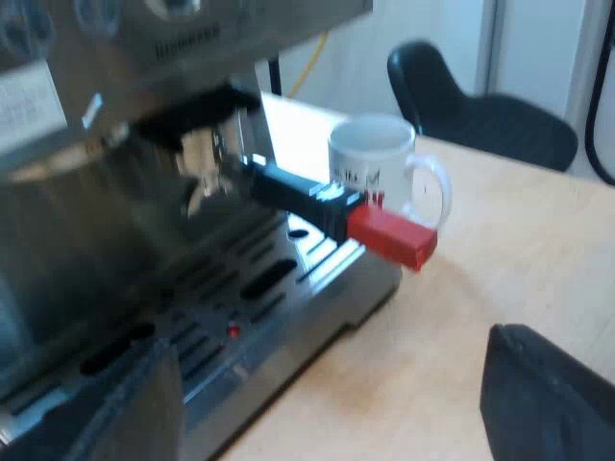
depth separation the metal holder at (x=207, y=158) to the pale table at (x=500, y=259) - 17.1 cm
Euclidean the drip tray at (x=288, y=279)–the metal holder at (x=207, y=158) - 11.9 cm
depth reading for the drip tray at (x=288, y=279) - 43.8 cm
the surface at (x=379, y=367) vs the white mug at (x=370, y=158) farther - The white mug at (x=370, y=158)
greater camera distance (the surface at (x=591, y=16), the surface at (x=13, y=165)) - The surface at (x=591, y=16)
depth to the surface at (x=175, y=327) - 40.4 cm
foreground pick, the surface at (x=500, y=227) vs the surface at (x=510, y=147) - The surface at (x=500, y=227)
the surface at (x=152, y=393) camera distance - 10.2 cm
